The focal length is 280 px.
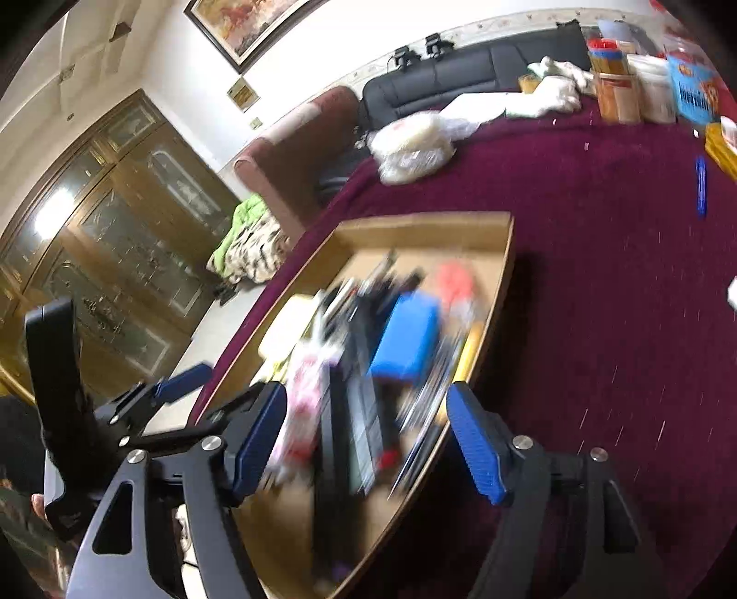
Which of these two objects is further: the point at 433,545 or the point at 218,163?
the point at 218,163

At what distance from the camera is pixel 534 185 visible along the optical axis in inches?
10.10

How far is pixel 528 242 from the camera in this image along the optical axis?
0.220 meters

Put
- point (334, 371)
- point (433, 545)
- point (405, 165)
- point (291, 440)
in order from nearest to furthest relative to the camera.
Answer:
1. point (433, 545)
2. point (291, 440)
3. point (334, 371)
4. point (405, 165)

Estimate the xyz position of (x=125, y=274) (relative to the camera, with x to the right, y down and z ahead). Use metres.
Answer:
(-2.461, -0.363, 2.081)

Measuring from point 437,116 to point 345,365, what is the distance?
39.6 cm

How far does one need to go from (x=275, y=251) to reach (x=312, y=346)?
1.549 m

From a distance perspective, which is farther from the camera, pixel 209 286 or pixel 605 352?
pixel 209 286

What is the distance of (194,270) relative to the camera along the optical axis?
264.5 centimetres

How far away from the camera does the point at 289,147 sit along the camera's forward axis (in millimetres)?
1242

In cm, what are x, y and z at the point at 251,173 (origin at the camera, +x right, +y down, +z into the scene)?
(-56.9, -66.9, 119.4)

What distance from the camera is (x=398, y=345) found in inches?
7.28

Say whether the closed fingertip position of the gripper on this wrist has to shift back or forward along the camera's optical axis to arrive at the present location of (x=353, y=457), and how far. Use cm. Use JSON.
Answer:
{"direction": "forward", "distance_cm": 3.6}

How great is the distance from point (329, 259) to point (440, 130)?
0.259m

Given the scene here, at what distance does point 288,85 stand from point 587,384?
241.1 cm

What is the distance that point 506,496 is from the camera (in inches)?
2.22

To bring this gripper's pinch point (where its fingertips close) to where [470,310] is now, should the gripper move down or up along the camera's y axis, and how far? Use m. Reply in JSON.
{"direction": "up", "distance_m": 0.036}

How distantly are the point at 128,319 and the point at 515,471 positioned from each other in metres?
3.211

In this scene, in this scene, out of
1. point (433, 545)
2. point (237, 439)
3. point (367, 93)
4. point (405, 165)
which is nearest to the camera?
point (237, 439)

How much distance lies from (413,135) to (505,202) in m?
0.178

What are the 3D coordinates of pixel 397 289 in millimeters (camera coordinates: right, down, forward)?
(26, -19, 252)

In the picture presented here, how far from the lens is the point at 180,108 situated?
1.957m

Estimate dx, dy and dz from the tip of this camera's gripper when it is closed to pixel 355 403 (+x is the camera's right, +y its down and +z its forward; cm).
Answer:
(-0.9, 2.7, 5.6)

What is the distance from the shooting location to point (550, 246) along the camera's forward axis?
0.671ft

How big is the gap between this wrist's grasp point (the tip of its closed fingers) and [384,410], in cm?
5.4

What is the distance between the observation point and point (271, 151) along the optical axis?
1.173 m

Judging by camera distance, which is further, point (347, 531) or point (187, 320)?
point (187, 320)
